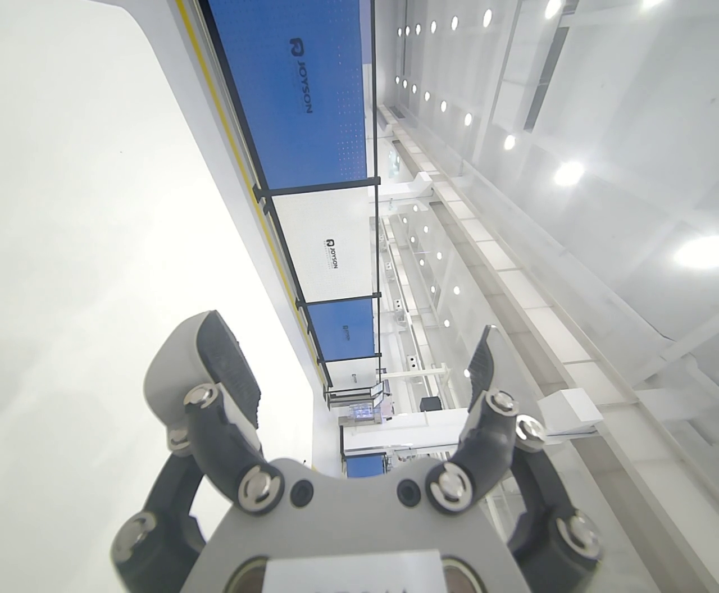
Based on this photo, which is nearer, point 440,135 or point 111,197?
point 111,197

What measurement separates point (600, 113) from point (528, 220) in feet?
5.47

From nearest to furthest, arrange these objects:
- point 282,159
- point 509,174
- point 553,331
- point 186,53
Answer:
point 186,53
point 282,159
point 553,331
point 509,174

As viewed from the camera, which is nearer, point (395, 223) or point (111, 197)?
point (111, 197)

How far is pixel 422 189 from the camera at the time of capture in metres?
6.58

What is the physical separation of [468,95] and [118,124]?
789.8 centimetres

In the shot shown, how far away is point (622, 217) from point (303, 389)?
4.47 metres

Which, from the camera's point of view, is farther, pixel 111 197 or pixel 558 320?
pixel 558 320

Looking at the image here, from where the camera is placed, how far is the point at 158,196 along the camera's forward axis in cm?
28.5

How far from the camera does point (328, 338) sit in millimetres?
3769

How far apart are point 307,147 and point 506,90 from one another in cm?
509.7

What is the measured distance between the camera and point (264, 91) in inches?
69.07

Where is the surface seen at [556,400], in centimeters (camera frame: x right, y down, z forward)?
(247.7, 106.6, 307.6)

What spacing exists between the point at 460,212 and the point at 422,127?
4.13m

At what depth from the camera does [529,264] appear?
455.8cm

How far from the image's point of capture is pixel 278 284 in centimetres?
264.9

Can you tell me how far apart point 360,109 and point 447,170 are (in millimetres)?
5991

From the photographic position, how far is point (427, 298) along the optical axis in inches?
263.04

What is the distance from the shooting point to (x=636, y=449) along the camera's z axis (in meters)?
2.74

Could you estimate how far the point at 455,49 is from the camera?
6011 mm

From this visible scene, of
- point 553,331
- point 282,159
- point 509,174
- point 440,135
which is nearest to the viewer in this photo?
point 282,159

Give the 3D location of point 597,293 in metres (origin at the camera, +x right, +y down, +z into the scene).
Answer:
(3.379, -0.272, 3.479)

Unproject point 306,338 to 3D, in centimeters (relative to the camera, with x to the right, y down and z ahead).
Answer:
(-67.0, 37.2, 362.5)
